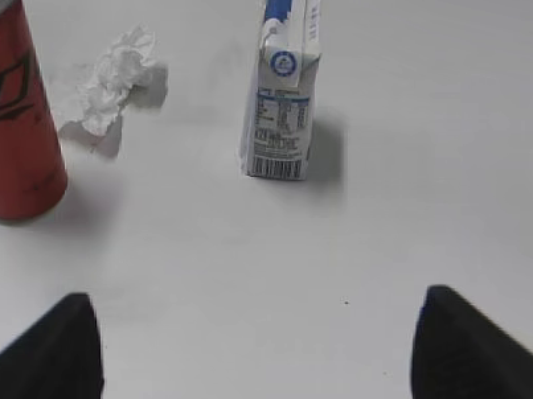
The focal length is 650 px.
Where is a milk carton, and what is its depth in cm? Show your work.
Location: (285, 85)
Endpoints: (253, 78), (313, 86)
Size in the image = √((313 − 253)² + (86 − 78)²) = 61 px
Actual size ≈ 3.4 cm
Distance = focal length × actual size ÷ size in the image = 650 × 3.4 ÷ 61 = 36.2 cm
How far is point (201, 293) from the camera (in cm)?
36.6
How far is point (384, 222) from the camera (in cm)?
40.7
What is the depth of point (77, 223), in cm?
38.9
